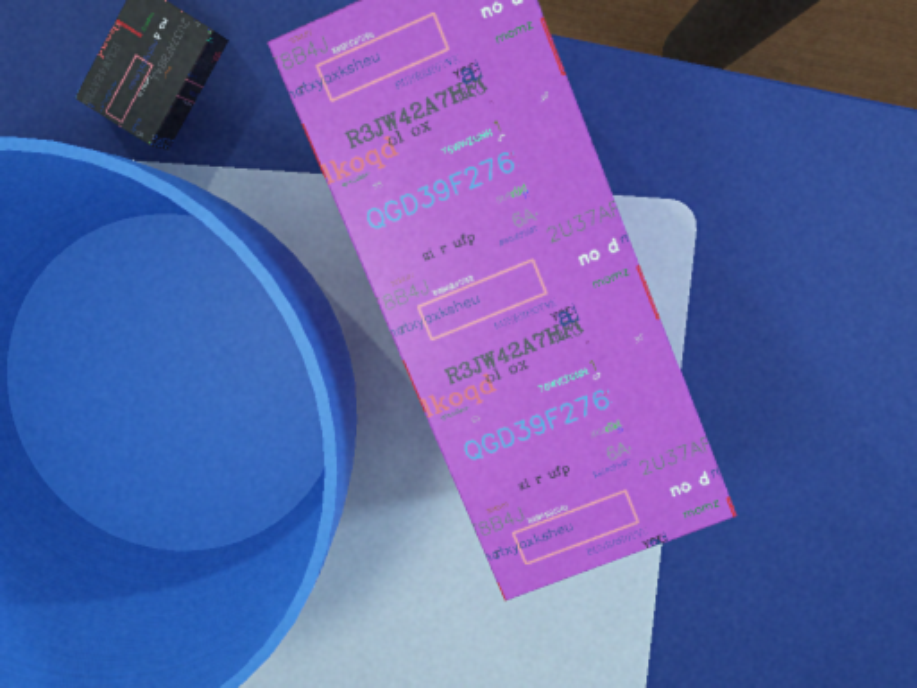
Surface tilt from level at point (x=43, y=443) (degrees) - 0°
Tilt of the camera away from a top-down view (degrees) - 8°
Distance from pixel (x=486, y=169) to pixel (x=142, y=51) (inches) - 9.5in
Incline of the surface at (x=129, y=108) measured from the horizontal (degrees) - 0°
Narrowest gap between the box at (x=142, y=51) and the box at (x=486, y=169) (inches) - 2.9in
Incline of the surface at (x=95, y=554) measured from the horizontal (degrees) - 76°
